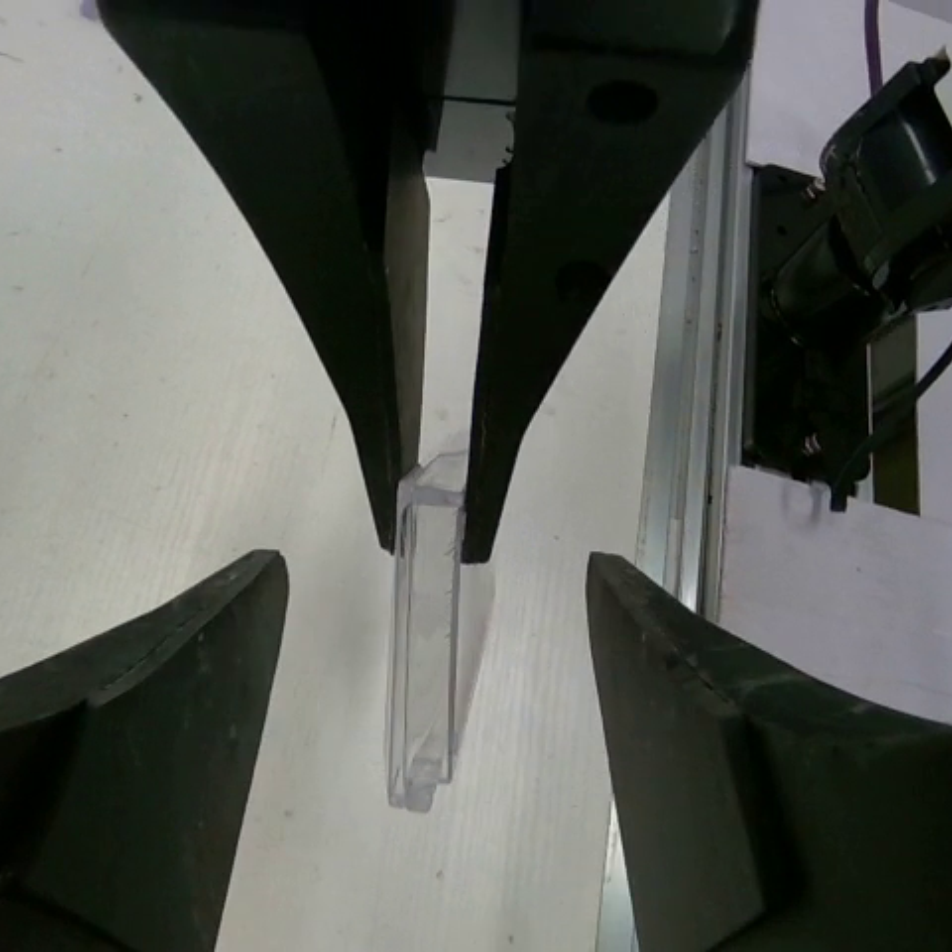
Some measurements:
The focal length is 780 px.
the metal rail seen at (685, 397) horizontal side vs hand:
right
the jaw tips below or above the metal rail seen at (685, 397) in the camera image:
below
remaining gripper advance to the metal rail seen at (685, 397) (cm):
22
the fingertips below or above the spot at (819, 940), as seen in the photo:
above
